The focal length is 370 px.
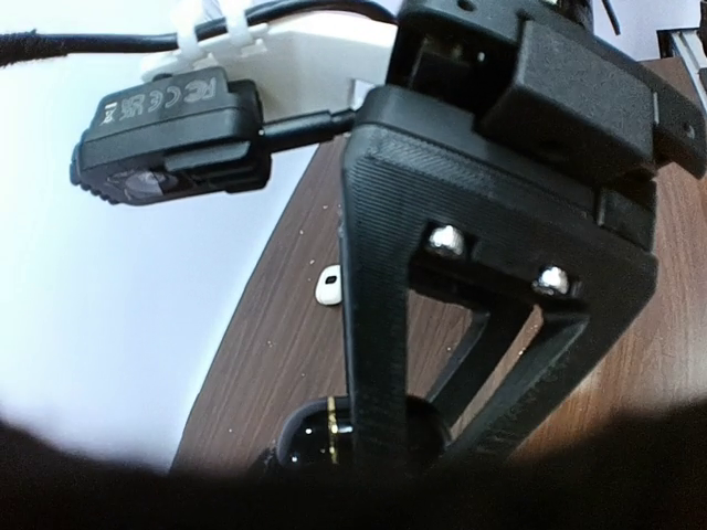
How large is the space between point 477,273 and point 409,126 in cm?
2.8

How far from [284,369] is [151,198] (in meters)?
0.41

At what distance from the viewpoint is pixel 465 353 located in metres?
0.11

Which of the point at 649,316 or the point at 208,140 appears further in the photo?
the point at 649,316

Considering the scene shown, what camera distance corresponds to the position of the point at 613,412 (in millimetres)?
227

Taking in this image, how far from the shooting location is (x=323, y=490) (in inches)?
2.81

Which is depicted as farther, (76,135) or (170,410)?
(170,410)

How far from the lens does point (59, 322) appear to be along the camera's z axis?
0.43 metres

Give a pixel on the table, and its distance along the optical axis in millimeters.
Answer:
[685, 331], 216 millimeters

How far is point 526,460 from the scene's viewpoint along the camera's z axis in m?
0.25

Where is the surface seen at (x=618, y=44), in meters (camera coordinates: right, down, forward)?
(0.388, -0.353, 0.398)

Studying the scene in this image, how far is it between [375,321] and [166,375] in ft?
2.06

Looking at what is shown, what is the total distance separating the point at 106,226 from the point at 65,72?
280 mm

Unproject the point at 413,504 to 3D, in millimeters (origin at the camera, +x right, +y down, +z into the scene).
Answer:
(11, 50, 70)

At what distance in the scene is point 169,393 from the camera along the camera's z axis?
56.6 centimetres

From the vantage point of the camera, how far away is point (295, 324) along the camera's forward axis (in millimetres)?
511

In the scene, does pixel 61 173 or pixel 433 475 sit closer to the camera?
pixel 433 475

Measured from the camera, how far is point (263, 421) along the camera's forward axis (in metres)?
0.45
